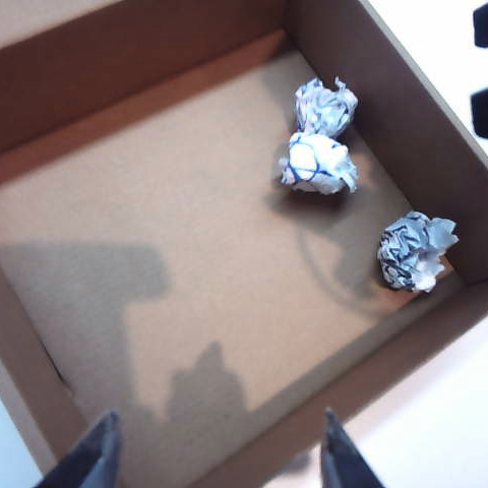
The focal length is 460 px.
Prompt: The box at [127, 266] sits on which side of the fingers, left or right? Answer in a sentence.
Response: I'm going with left.

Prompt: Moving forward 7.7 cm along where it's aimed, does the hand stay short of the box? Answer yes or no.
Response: yes

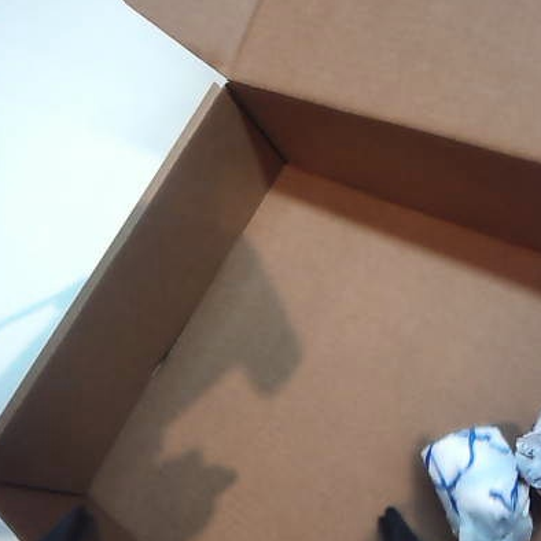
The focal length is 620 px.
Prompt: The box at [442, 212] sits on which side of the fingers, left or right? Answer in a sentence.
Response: I'm going with right.

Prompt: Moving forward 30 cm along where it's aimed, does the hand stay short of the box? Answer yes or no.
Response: no

